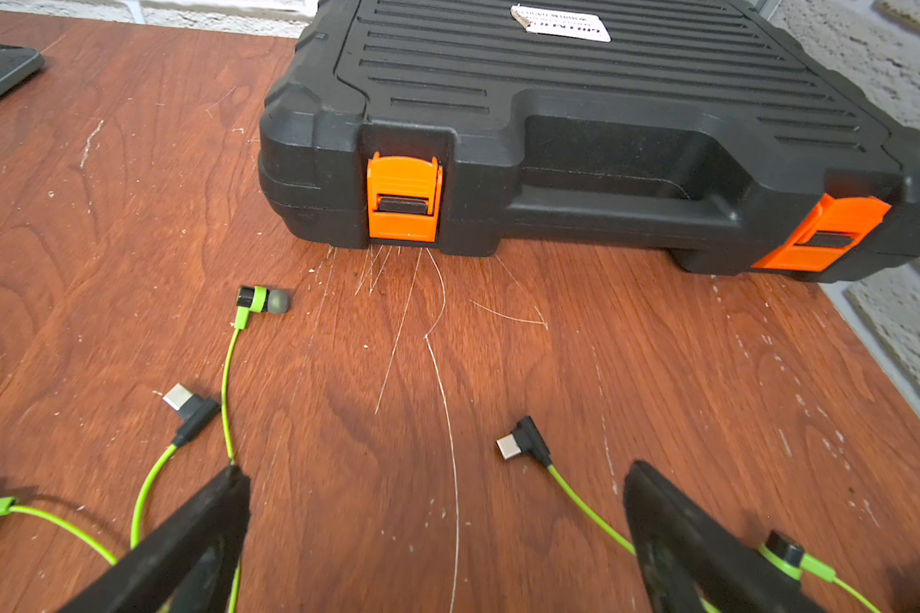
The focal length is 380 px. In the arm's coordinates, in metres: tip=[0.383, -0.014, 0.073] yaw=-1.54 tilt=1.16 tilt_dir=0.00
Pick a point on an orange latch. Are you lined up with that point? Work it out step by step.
Orange latch: at (402, 180)
Going straight down, the gripper lands at: (428, 525)
Gap right in the picture ≈ -0.017 m
Gap up in the picture ≈ 0.119 m
Picture right, in the arm's axes = (cos(yaw), sin(yaw)) = (cos(-1.54), sin(-1.54)) = (0.031, -1.000)
Picture up, in the arm's axes = (-sin(yaw), cos(yaw)) = (1.000, 0.031)
Move = gap right · picture right + gap up · picture up = -0.017 · (0.031, -1.000) + 0.119 · (1.000, 0.031) = (0.118, 0.021) m
New position = tip + move = (0.383, -0.014) + (0.118, 0.021) = (0.501, 0.007) m
Distance to move = √(0.118² + 0.021²) = 0.120 m
Lined up (within 0.02 m)? 0.120 ≥ 0.02, so no
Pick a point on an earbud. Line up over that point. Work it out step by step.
Earbud: at (256, 299)
Going straight down, the gripper lands at: (428, 525)
Gap right in the picture ≈ -0.085 m
Gap up in the picture ≈ 0.084 m
Picture right, in the arm's axes = (cos(yaw), sin(yaw)) = (cos(-1.54), sin(-1.54)) = (0.031, -1.000)
Picture up, in the arm's axes = (-sin(yaw), cos(yaw)) = (1.000, 0.031)
Move = gap right · picture right + gap up · picture up = -0.085 · (0.031, -1.000) + 0.084 · (1.000, 0.031) = (0.081, 0.088) m
New position = tip + move = (0.383, -0.014) + (0.081, 0.088) = (0.464, 0.074) m
Distance to move = √(0.081² + 0.088²) = 0.120 m
Lined up before the move (within 0.02 m)? 0.120 ≥ 0.02, so no
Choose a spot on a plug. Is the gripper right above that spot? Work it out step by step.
Plug: at (196, 408)
Going straight down, the gripper lands at: (428, 525)
Gap right in the picture ≈ -0.096 m
Gap up in the picture ≈ 0.035 m
Picture right, in the arm's axes = (cos(yaw), sin(yaw)) = (cos(-1.54), sin(-1.54)) = (0.031, -1.000)
Picture up, in the arm's axes = (-sin(yaw), cos(yaw)) = (1.000, 0.031)
Move = gap right · picture right + gap up · picture up = -0.096 · (0.031, -1.000) + 0.035 · (1.000, 0.031) = (0.032, 0.097) m
New position = tip + move = (0.383, -0.014) + (0.032, 0.097) = (0.415, 0.083) m
Distance to move = √(0.032² + 0.097²) = 0.102 m
Lined up (within 0.02 m)? 0.102 ≥ 0.02, so no
